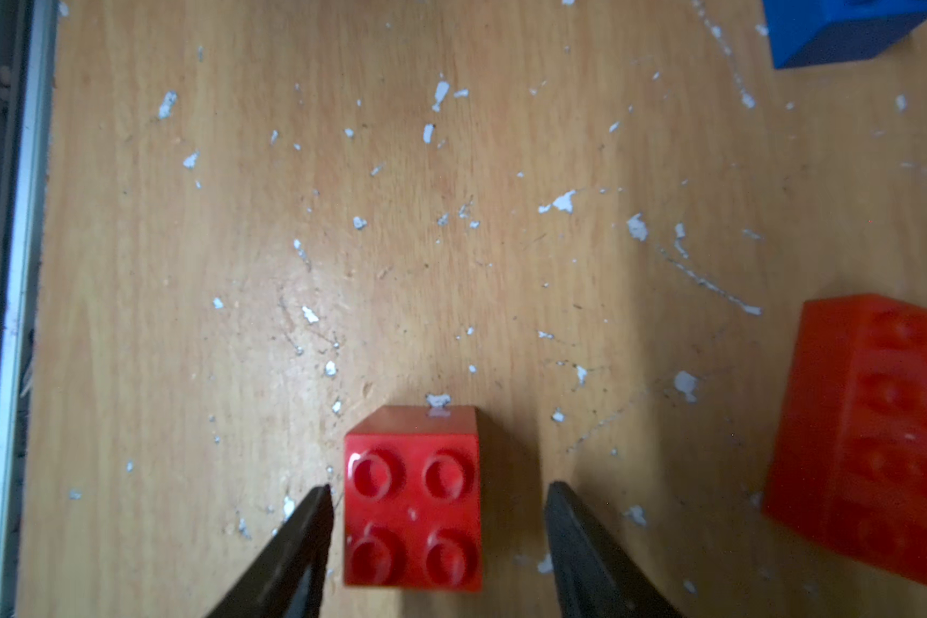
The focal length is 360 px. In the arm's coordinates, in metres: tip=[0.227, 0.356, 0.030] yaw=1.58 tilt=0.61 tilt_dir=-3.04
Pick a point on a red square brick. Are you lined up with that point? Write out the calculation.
Red square brick: at (412, 510)
Spot straight below the gripper: (431, 504)
Error right in the picture ≈ -0.003 m
Error up in the picture ≈ 0.004 m
Picture right, in the arm's axes = (cos(yaw), sin(yaw)) = (cos(1.58), sin(1.58)) = (-0.009, 1.000)
Picture up, in the arm's axes = (-sin(yaw), cos(yaw)) = (-1.000, -0.009)
Move = error right × picture right + error up × picture up = -0.003 × (-0.009, 1.000) + 0.004 × (-1.000, -0.009) = (-0.004, -0.003) m
Target = tip + move = (0.227, 0.356) + (-0.004, -0.003) = (0.223, 0.353) m
Distance to move = √((-0.004)² + (-0.003)²) = 0.005 m
Lined up (within 0.02 m)? 0.005 < 0.02, so yes
